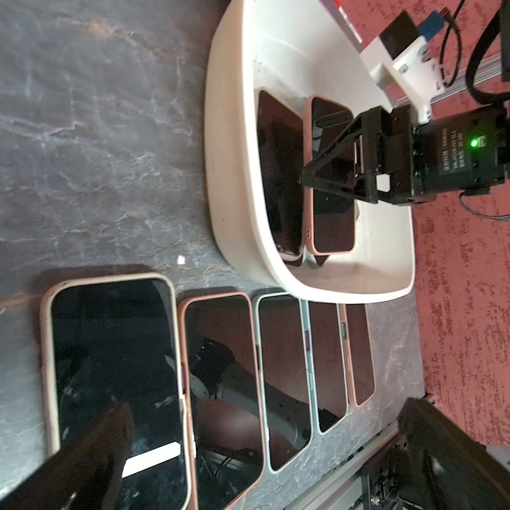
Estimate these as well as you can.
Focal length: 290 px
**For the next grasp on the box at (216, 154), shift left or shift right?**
Left

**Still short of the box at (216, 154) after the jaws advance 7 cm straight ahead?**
Yes

